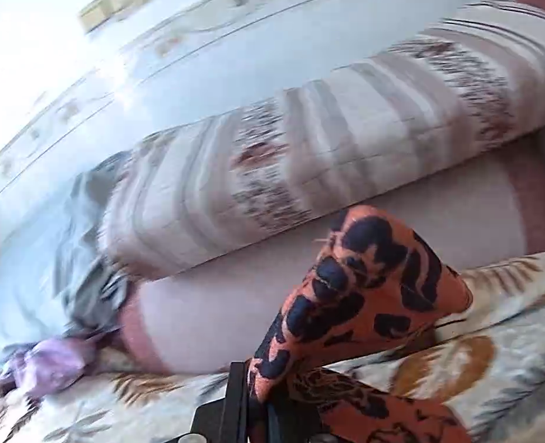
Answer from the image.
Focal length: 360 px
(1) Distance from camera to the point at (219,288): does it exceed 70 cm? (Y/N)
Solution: N.
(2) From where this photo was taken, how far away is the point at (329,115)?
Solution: Roughly 39.9 cm.
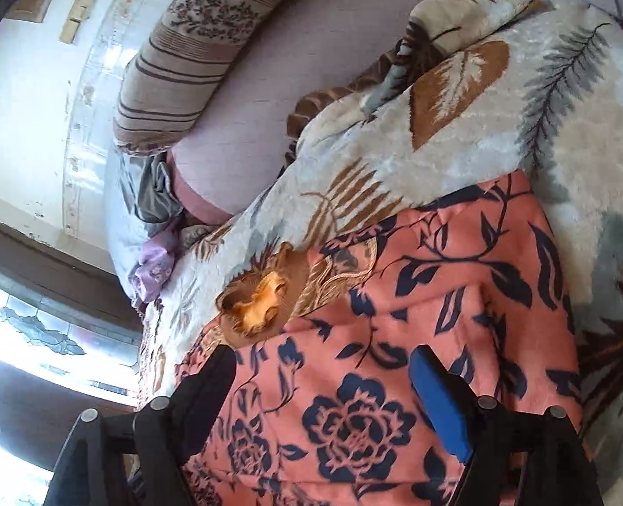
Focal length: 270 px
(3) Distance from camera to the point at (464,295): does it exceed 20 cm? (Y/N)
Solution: N.
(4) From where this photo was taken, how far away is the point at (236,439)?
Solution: Roughly 20.8 cm.
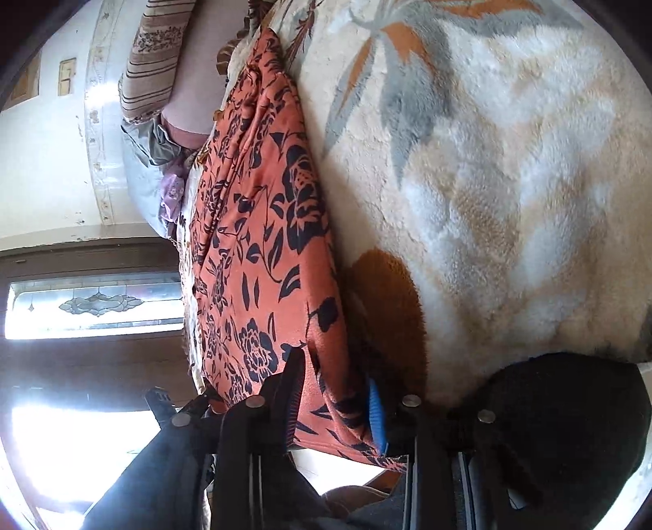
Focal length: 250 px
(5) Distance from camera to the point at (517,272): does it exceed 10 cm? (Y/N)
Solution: N.
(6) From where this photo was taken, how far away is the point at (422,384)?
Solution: Roughly 9.3 cm.
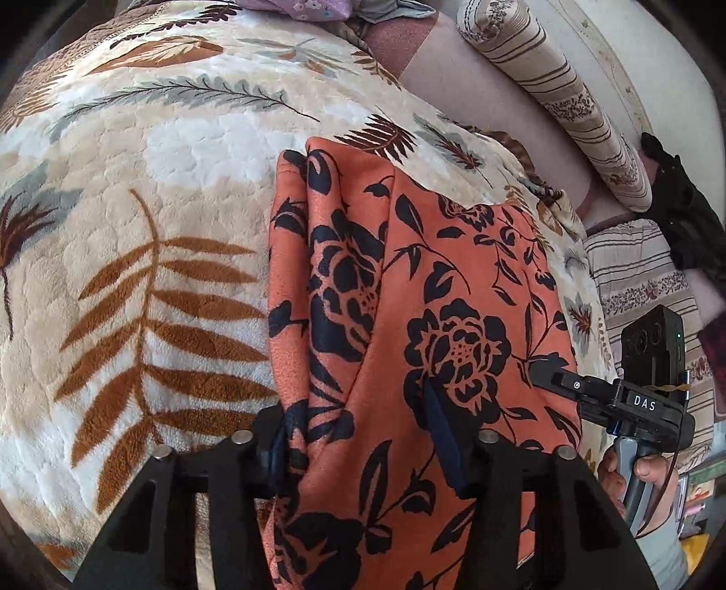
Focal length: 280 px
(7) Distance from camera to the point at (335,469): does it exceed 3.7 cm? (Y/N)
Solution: Y.
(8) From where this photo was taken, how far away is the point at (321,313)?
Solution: Roughly 9.7 cm.
